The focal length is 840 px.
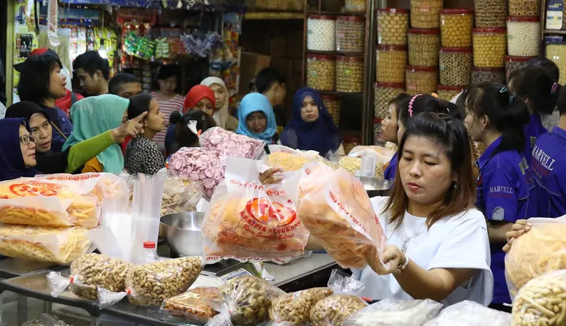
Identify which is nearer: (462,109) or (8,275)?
(8,275)

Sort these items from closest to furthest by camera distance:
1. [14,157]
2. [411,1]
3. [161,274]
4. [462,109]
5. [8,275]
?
[161,274], [8,275], [14,157], [462,109], [411,1]

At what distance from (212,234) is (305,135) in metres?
3.99

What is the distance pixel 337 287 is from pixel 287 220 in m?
0.41

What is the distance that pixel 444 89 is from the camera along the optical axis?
647 centimetres

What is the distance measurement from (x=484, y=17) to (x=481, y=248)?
13.5 feet

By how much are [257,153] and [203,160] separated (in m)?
0.42

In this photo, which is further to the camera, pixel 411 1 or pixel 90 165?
pixel 411 1

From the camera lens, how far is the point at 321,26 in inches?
276

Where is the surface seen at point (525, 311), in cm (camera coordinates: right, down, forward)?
(52, 32, 178)

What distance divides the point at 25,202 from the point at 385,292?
1273 millimetres

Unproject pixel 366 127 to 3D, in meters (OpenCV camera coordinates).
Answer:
(0.68, -0.29, 6.85)

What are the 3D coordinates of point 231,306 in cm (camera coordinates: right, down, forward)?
(-13, 36, 214)

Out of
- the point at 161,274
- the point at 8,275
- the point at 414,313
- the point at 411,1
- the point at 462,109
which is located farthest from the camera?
the point at 411,1

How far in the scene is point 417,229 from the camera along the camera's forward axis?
8.48 ft

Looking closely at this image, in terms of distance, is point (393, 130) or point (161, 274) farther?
point (393, 130)

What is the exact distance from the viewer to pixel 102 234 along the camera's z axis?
2762mm

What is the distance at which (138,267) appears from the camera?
2.42 metres

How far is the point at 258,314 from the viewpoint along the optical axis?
2140mm

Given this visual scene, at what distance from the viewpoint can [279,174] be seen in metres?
2.71

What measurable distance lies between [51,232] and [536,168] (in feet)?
7.49

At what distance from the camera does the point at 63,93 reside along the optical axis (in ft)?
17.8

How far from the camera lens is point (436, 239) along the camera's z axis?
2.50m
